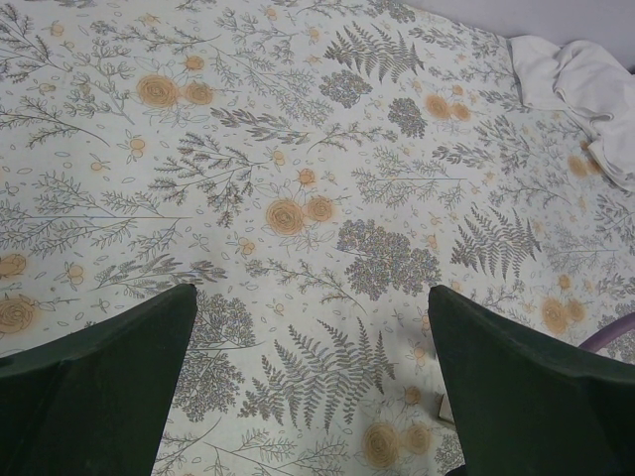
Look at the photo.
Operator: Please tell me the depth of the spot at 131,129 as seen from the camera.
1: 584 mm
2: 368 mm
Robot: 2
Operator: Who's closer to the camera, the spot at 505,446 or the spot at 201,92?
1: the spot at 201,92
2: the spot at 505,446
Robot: 2
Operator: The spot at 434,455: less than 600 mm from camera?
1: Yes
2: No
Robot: 1
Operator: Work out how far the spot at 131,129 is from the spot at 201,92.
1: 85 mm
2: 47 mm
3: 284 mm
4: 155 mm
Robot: 1
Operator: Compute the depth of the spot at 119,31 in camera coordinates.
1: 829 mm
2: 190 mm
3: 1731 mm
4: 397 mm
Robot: 4
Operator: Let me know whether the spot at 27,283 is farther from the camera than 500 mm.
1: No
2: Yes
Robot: 1
